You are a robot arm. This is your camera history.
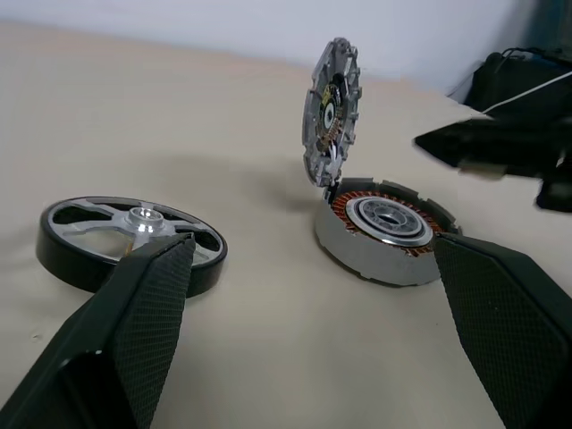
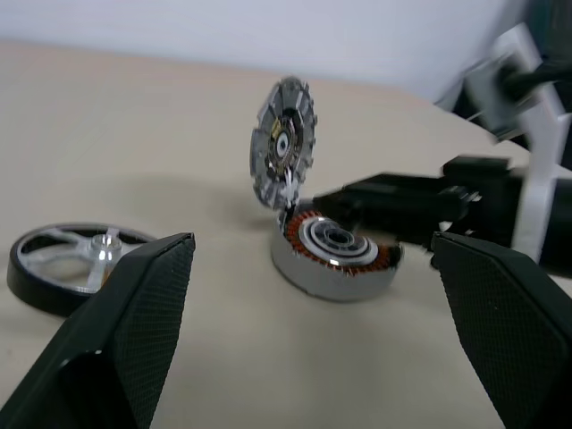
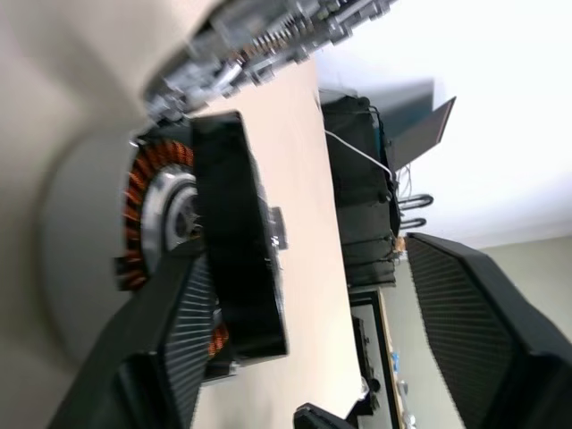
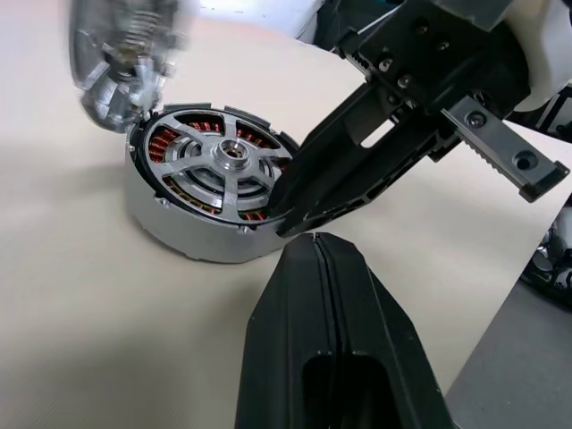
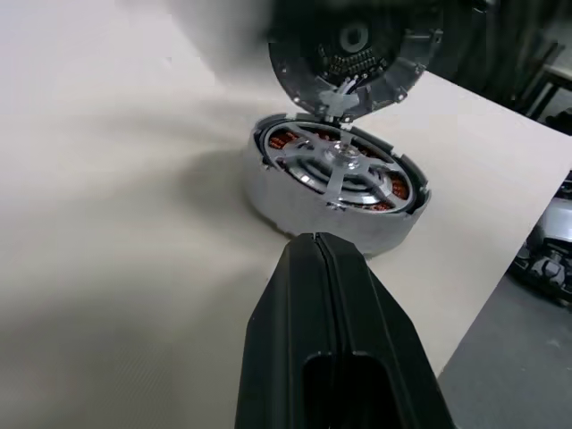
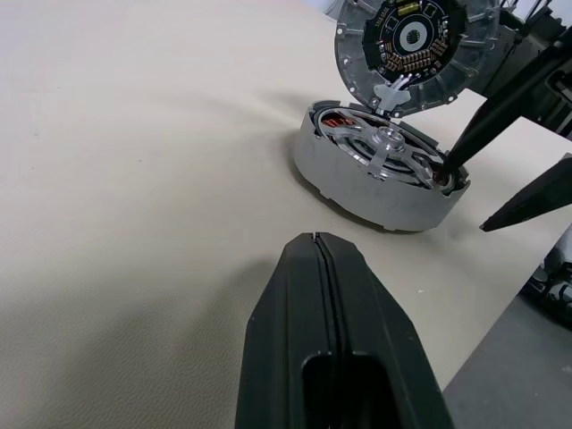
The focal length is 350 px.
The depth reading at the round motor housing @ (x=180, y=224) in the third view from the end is 0.141m.
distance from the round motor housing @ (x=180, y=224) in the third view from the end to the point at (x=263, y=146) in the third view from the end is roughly 0.074m
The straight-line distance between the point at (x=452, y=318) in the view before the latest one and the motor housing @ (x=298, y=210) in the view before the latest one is 0.079m.
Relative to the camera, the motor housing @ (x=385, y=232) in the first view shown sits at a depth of 0.217m.
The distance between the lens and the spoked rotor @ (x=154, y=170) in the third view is 0.108m.
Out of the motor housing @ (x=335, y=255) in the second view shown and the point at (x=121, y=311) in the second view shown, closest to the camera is the point at (x=121, y=311) in the second view shown.
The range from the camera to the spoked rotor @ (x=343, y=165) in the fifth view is 0.162m.
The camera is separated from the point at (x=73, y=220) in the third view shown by 0.091m.
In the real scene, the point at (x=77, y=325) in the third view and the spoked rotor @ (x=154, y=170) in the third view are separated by 0.048m, point to point.
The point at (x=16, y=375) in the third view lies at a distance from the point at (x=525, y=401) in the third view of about 0.109m.
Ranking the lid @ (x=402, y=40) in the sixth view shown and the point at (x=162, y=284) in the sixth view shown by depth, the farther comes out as the lid @ (x=402, y=40) in the sixth view shown.
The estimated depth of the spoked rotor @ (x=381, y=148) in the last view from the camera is 0.181m.
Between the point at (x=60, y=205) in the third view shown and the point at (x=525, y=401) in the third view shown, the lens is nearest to the point at (x=525, y=401) in the third view shown.
